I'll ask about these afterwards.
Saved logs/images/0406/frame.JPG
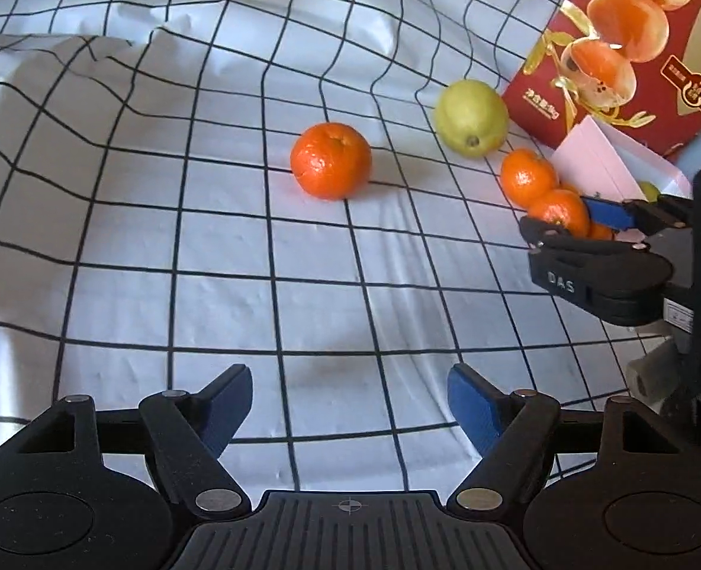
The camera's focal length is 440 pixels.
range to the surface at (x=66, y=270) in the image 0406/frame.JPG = 6.6 inches
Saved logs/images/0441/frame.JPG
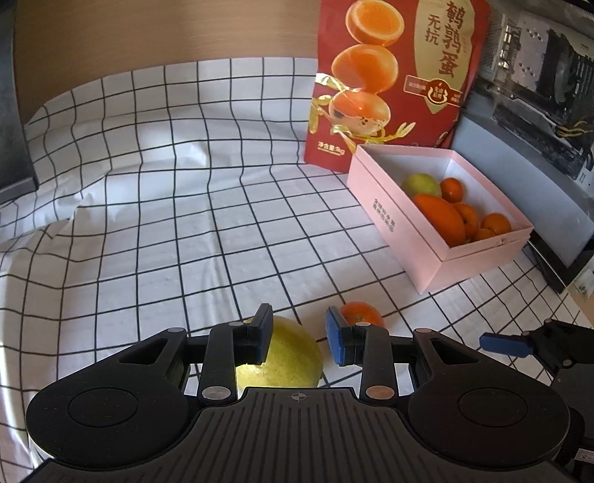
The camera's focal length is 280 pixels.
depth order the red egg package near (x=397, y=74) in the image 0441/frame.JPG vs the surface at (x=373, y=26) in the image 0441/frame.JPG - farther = The red egg package near (x=397, y=74) in the image 0441/frame.JPG
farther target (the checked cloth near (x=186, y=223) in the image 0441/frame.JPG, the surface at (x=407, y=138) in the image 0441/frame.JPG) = The surface at (x=407, y=138) in the image 0441/frame.JPG
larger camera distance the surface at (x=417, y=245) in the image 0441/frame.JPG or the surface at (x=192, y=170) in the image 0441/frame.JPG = The surface at (x=192, y=170) in the image 0441/frame.JPG
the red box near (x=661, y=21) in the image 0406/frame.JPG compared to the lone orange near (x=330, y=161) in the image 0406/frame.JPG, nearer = The lone orange
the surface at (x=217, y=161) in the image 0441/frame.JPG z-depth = 13.3 inches
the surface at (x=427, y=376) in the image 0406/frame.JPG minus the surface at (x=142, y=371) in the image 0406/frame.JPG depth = 1.9 inches
